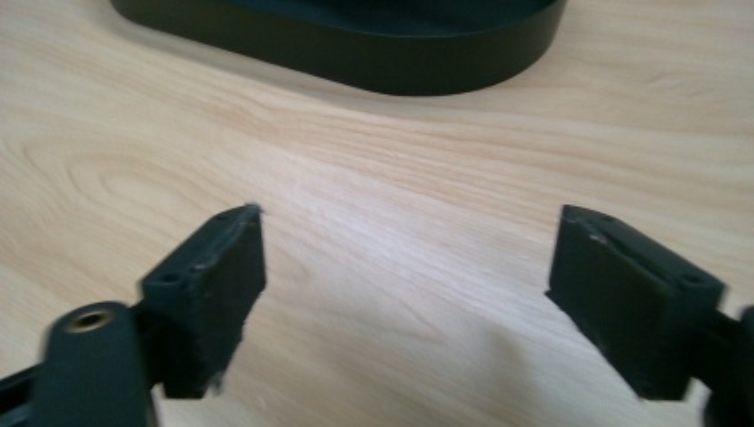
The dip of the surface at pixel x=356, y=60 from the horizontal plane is 88°.
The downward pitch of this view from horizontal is 56°.
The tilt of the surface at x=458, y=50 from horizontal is 90°.
